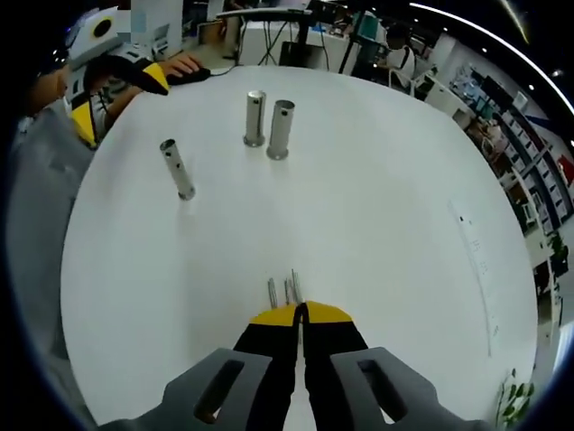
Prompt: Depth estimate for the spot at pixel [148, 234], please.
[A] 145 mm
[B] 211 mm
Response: A

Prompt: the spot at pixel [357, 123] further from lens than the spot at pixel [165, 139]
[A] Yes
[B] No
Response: A

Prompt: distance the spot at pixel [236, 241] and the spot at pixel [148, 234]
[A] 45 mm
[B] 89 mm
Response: B

